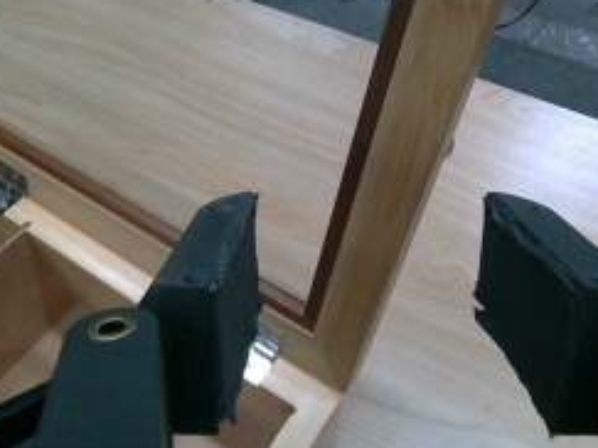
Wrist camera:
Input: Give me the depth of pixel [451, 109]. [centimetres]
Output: Depth: 12.8 centimetres.
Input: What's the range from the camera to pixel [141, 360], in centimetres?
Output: The camera is 6.5 centimetres from pixel [141, 360].
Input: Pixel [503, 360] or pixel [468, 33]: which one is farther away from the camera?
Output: Pixel [503, 360] is more distant.
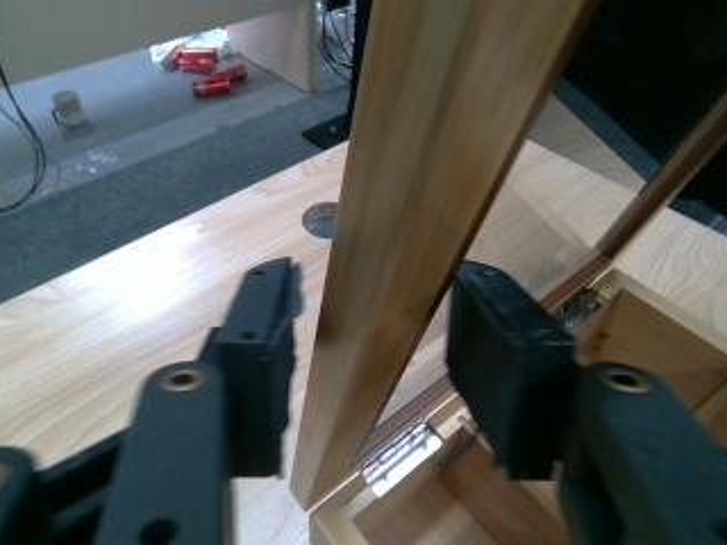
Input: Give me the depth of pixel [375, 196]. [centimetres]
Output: Depth: 7.2 centimetres.
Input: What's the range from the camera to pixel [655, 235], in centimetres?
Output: The camera is 44.5 centimetres from pixel [655, 235].
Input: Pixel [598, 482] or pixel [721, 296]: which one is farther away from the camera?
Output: Pixel [721, 296] is more distant.
